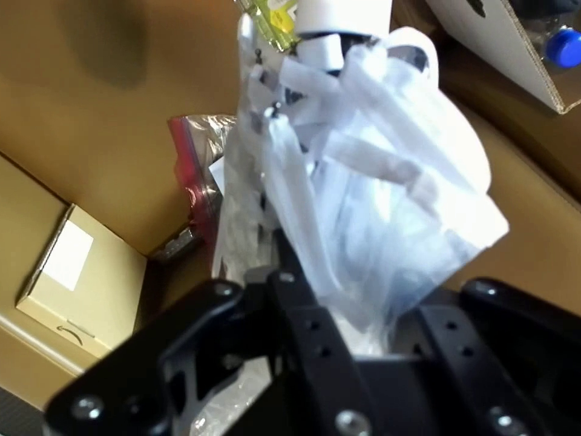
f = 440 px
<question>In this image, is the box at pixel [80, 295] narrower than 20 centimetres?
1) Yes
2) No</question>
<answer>1) Yes</answer>
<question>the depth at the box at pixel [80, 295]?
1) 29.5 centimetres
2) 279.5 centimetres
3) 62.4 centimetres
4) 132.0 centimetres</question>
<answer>3) 62.4 centimetres</answer>
